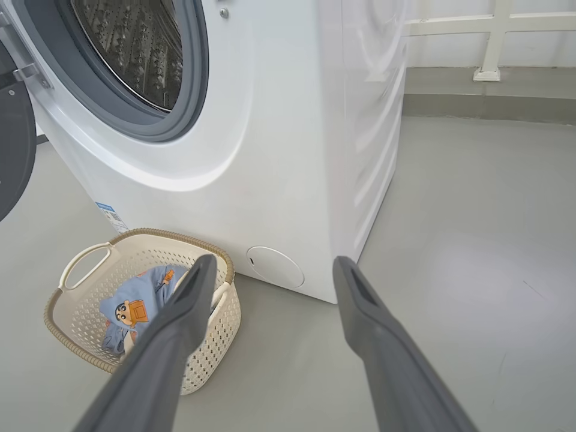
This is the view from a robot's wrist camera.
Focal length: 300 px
Distance from the spot at pixel [226, 38] to the spot at pixel [393, 255] (inches)? Reply in plain English.
Around 18 inches, point to point.

What's the depth of the spot at pixel [351, 209] in this frame (inches)? Reply in plain English.
17 inches.

Checking: how far is the spot at pixel [474, 139] from my camera right now (inches)? Reply in plain English.
32 inches or so.

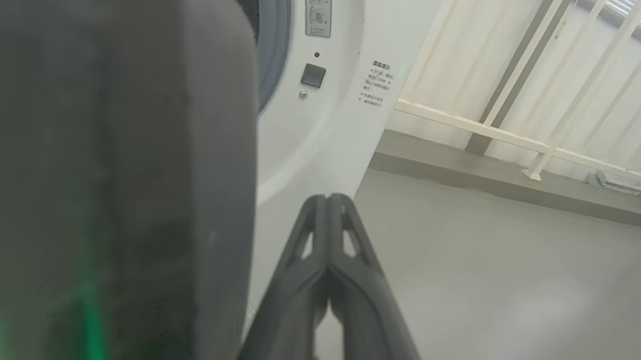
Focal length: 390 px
Distance from the white railing at pixel [588, 55] to the spot at pixel [539, 277] (inches)? Reply in plain English.
Around 33 inches, point to point.

What's the depth of the white railing at pixel [588, 55] in this frame (inches)? Reply in plain English.
53 inches.

Checking: how far is the spot at pixel [457, 269] from my camera right now (inches)? Reply in plain English.
40 inches or so.

